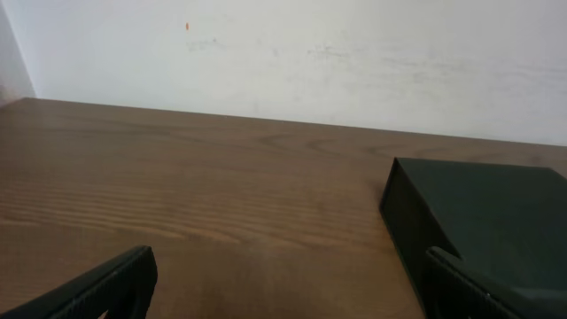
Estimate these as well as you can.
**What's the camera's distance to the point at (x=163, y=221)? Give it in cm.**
I'd estimate 33.6 cm.

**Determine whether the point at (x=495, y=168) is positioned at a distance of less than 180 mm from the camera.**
No

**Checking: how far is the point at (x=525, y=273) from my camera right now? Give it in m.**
Close to 0.214 m.

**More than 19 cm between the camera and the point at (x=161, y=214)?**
Yes

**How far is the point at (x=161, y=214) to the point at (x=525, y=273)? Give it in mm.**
About 355 mm, straight-line.

